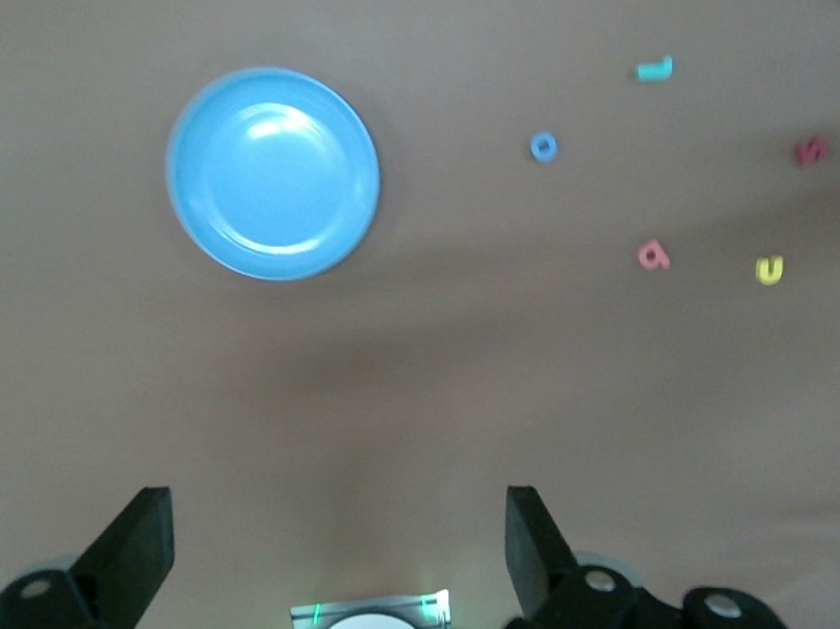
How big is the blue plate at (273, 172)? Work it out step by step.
Actual size ≈ 20.2 cm
Edge pixels: (195, 97), (349, 251)
Size in the image = √((349 - 195)² + (251 - 97)²) = 218 px
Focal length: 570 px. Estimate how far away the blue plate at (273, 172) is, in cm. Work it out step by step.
Distance = focal length × actual size / size in the image = 570 × 20.2 / 218 = 52.8 cm
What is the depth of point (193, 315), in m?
0.594
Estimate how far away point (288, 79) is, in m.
0.519
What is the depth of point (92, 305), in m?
0.590
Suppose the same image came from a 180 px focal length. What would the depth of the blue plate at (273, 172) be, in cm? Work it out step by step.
Distance = focal length × actual size / size in the image = 180 × 20.2 / 218 = 16.7 cm
